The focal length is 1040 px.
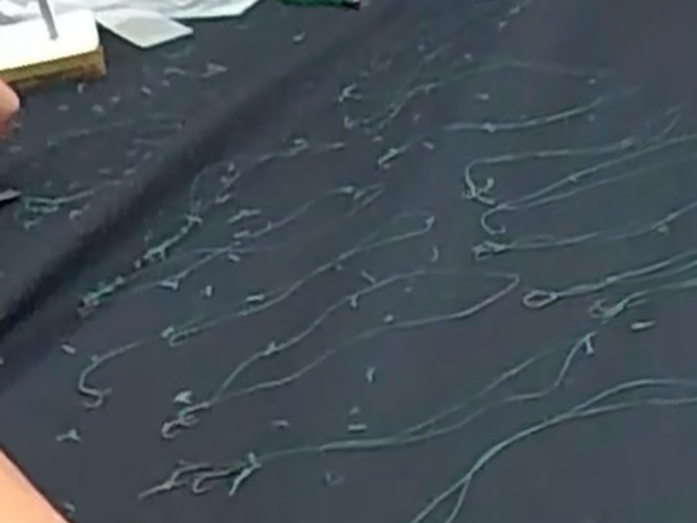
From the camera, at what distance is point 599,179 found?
0.48 m

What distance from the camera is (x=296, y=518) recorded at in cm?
31.9

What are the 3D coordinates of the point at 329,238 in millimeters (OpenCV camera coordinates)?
(-8, -10, 462)

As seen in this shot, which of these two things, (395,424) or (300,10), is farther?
(300,10)

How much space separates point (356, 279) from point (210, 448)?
100mm

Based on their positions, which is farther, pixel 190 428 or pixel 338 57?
pixel 338 57

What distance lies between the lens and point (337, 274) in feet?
1.42

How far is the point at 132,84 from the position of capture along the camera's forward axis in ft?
2.22

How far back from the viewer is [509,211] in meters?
0.47

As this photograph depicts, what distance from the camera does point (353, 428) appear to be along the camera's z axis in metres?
0.35

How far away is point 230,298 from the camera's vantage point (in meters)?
0.44

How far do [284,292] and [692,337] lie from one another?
0.16 meters

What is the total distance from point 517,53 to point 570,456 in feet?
1.08

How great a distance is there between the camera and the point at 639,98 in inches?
21.07

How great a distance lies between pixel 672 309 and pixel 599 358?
0.140 ft

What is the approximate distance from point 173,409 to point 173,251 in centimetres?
11.4

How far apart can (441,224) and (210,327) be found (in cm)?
11.0

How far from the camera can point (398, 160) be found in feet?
1.72

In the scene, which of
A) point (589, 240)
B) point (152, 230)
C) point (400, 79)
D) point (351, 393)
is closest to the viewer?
point (351, 393)

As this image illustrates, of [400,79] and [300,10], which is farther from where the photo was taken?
[300,10]

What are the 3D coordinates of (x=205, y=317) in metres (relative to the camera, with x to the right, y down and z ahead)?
(-0.058, 0.023, 0.429)

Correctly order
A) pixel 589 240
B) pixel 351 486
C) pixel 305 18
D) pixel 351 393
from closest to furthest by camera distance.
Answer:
pixel 351 486 < pixel 351 393 < pixel 589 240 < pixel 305 18

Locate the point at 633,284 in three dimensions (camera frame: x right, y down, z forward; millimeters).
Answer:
(111, 9, 403)
